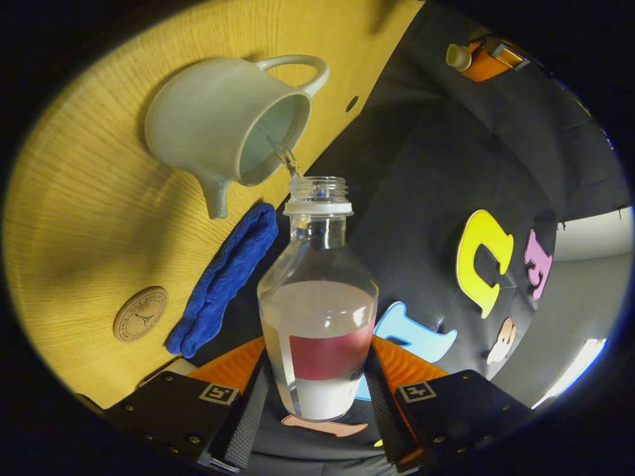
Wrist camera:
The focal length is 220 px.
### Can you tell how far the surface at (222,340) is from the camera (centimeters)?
Looks like 40.7 cm.

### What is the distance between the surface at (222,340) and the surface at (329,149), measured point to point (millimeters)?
Close to 599 mm.

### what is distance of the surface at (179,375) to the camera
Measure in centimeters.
The depth is 6.0 cm.

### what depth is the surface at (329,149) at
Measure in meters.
0.502 m, roughly.

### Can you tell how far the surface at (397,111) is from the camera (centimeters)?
It's about 53.1 cm away.

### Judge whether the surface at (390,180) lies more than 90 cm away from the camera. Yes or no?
No.

